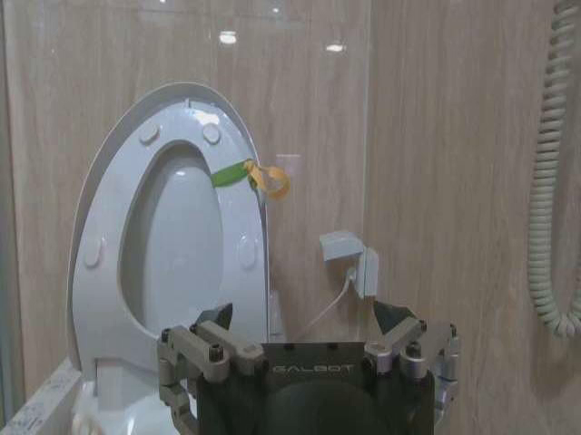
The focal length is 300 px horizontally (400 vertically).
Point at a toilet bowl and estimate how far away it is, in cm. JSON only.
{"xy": [170, 246], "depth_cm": 65.5}
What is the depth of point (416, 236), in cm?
62.8
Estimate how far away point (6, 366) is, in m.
0.930
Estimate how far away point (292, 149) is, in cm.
96.8
